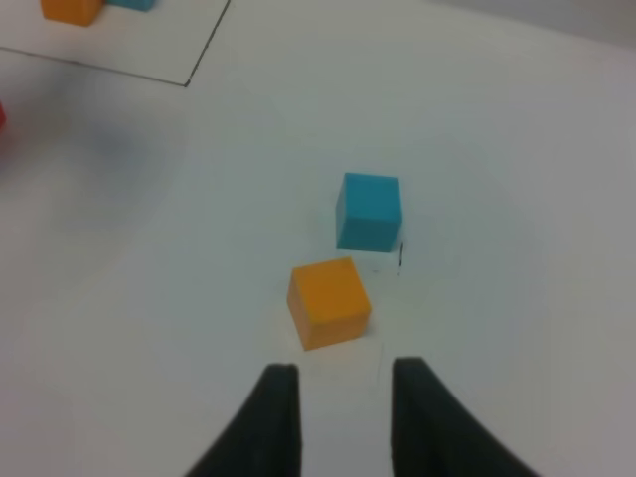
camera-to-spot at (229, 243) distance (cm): 43.2
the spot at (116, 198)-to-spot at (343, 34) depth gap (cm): 17.0
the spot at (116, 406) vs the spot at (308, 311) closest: spot at (116, 406)
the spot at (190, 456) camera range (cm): 33.7
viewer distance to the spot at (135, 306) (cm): 39.2
